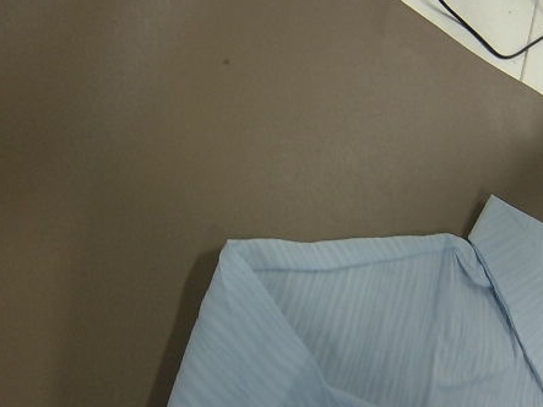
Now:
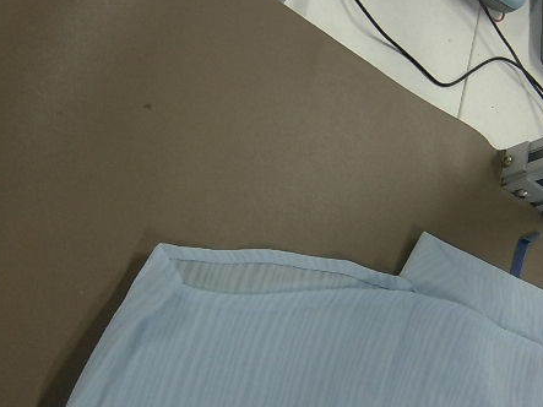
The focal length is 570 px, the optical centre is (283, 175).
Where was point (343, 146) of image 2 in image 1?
[412, 108]
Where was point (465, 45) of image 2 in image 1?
[525, 18]
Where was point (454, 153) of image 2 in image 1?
[521, 119]
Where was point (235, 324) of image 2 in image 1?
[310, 275]
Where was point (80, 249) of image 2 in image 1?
[164, 196]
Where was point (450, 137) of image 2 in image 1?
[518, 103]
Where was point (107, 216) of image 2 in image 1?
[189, 166]
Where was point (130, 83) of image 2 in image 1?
[208, 40]
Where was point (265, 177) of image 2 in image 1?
[337, 135]
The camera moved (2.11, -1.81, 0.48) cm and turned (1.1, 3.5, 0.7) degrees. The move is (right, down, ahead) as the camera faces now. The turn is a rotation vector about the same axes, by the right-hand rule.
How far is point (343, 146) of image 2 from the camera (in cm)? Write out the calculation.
Same point in image 1: (412, 108)
Lens distortion: small
Without the rotation = (412, 108) rotated by (-1.1, -3.5, -0.7) degrees = (375, 118)
Shift in x = 375 − 343 = 32 px
Pixels from centre = 375 − 283 = 92 px
Depth = (focal length × move right − pixels from centre × move ahead) / shift = (570 × 2.11 − 92 × 0.48) / 32 = (1202.7 − 44.16) / 32 = 1158.54 / 32 = 36.2 cm
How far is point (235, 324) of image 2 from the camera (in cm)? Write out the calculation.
Same point in image 1: (310, 275)
Lens distortion: small
Without the rotation = (310, 275) rotated by (-1.1, -3.5, -0.7) degrees = (276, 286)
Shift in x = 276 − 235 = 41 px
Pixels from centre = 276 − 283 = -7 px
Depth = (focal length × move right − pixels from centre × move ahead) / shift = (570 × 2.11 − (-7) × 0.48) / 41 = (1202.7 − (-3.36)) / 41 = 1206.06 / 41 = 29.4 cm
